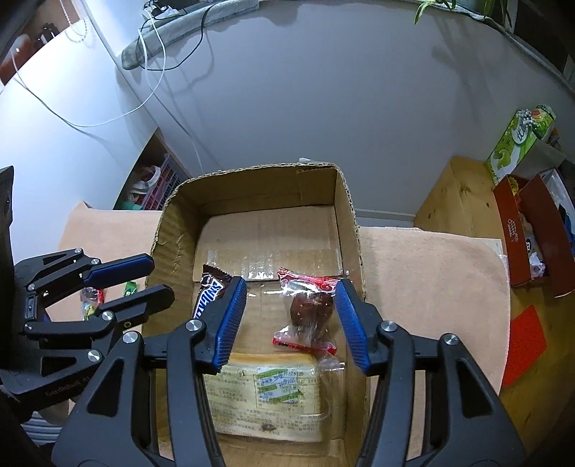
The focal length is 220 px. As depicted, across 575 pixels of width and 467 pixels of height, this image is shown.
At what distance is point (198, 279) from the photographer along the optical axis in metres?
0.214

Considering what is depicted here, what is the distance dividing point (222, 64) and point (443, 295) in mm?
603

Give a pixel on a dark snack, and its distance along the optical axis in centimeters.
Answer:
[309,309], 15.5 centimeters

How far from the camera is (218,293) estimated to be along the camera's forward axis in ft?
0.618

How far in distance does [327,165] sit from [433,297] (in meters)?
0.161

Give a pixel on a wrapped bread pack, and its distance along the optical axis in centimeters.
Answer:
(270,388), 13.3 centimeters

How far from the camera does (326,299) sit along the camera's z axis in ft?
0.498

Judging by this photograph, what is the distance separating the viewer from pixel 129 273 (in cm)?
13.1

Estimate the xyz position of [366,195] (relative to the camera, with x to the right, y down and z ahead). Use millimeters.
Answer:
(301, -121, 819)

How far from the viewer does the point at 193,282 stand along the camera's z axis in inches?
8.45

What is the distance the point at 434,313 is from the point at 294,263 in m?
0.148

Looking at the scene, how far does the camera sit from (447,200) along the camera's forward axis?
568mm

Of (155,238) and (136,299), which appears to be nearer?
(136,299)

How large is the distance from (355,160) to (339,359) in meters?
0.616

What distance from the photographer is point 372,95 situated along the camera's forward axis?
43.4cm

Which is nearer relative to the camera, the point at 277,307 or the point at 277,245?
the point at 277,307

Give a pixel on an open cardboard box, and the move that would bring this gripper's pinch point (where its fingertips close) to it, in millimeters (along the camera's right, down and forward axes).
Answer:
[252,187], offset (-36, -74, 79)

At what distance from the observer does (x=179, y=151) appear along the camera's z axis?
73.6cm

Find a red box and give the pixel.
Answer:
(532, 230)

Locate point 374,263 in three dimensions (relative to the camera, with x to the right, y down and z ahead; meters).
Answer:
(0.083, 0.035, 0.201)

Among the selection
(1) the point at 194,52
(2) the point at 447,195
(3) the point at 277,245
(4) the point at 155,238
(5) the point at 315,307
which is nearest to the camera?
(5) the point at 315,307
